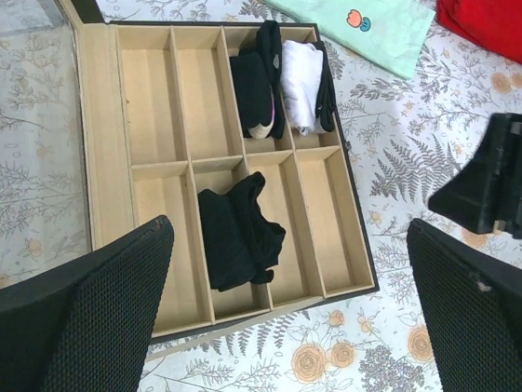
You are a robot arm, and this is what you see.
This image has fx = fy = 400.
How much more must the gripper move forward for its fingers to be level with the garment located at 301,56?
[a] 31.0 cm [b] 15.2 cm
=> [a]
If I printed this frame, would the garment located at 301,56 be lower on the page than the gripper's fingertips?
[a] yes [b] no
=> [b]
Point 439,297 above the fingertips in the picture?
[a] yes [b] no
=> [b]
